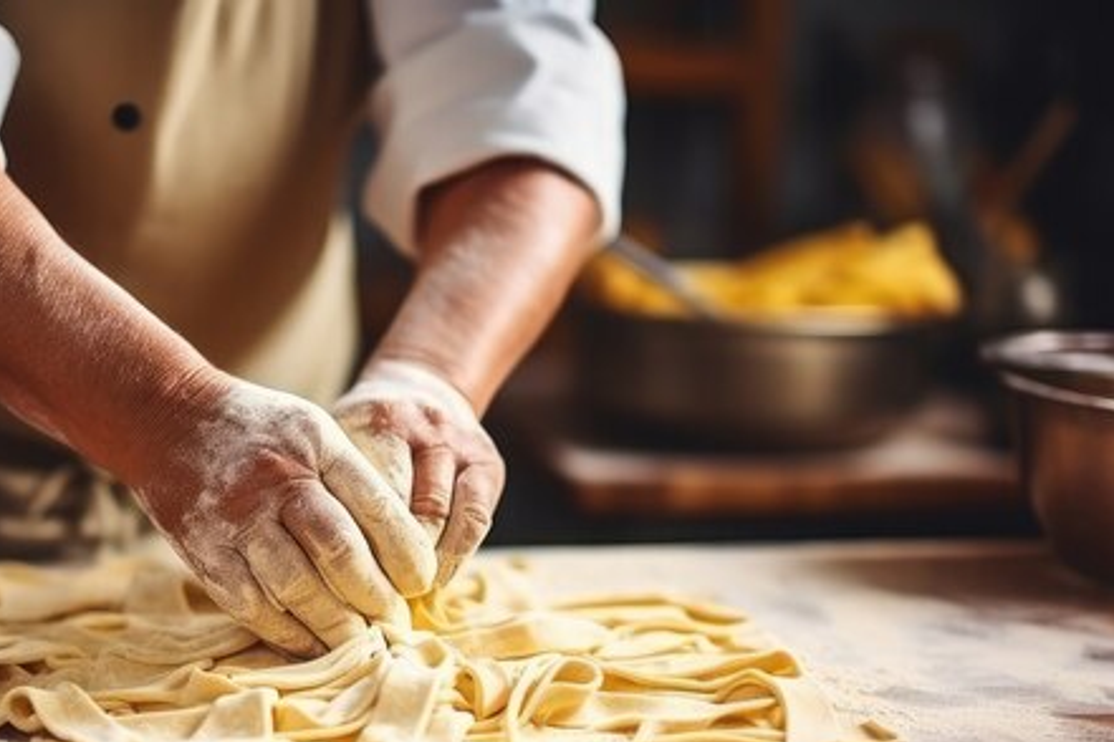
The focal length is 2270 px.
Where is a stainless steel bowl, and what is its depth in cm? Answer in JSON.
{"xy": [759, 377], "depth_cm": 151.2}
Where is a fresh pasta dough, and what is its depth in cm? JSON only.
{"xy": [392, 705], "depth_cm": 96.3}
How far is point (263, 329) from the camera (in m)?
1.255
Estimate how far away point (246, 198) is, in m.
1.211
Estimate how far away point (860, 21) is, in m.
2.001
